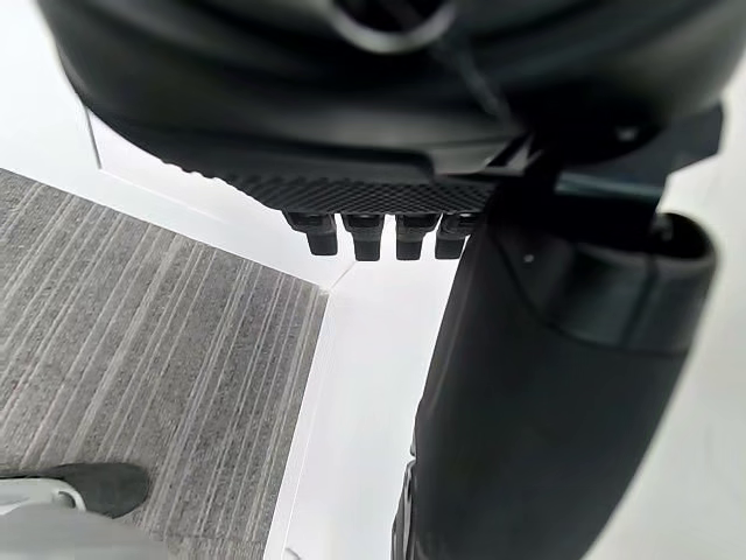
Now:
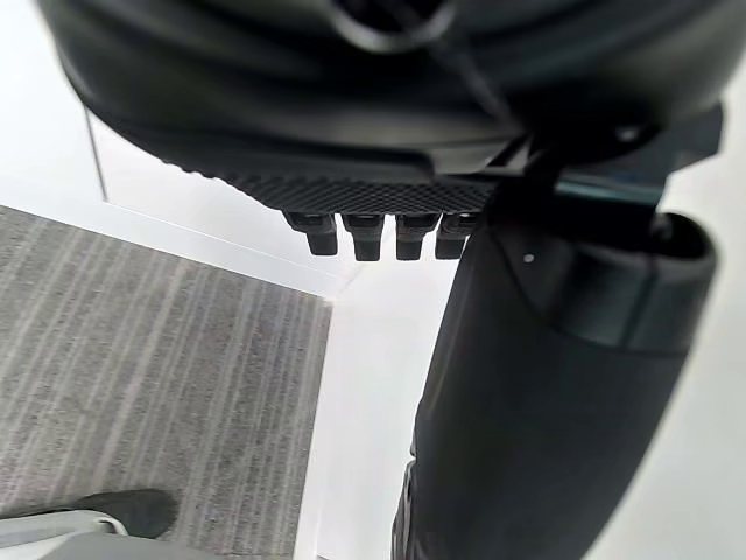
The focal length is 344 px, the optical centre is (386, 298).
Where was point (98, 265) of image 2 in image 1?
[91, 234]
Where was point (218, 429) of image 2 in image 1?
[199, 410]
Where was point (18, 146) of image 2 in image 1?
[16, 106]
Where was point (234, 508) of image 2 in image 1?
[209, 490]
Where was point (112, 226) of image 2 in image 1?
[108, 196]
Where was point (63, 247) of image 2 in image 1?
[57, 214]
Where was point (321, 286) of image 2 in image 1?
[317, 274]
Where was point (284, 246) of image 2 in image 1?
[281, 229]
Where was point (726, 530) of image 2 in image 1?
out of view
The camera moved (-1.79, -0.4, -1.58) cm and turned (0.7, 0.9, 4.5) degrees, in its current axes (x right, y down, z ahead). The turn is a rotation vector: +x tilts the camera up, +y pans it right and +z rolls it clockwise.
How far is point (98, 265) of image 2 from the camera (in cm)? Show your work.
Match in image 1: (91, 234)
Lens distortion: small
Corrected for the turn = (91, 234) rotated by (-0.7, -0.9, -4.5) degrees = (78, 261)
Disparity in x = 78 − 98 = -20 px
Pixels from centre = 78 − 386 = -308 px
Depth = (focal length × move right − pixels from centre × move ahead) / disparity = (344 × (-1.79) − (-308) × (-1.58)) / (-20) = (-615.76 − 486.64) / (-20) = -1102.4 / (-20) = 55.1 cm
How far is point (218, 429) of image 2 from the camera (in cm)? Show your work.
Match in image 1: (199, 410)
Lens distortion: small
Corrected for the turn = (199, 410) rotated by (-0.7, -0.9, -4.5) degrees = (201, 430)
Disparity in x = 201 − 218 = -17 px
Pixels from centre = 201 − 386 = -185 px
Depth = (focal length × move right − pixels from centre × move ahead) / disparity = (344 × (-1.79) − (-185) × (-1.58)) / (-17) = (-615.76 − 292.3) / (-17) = -908.06 / (-17) = 53.4 cm
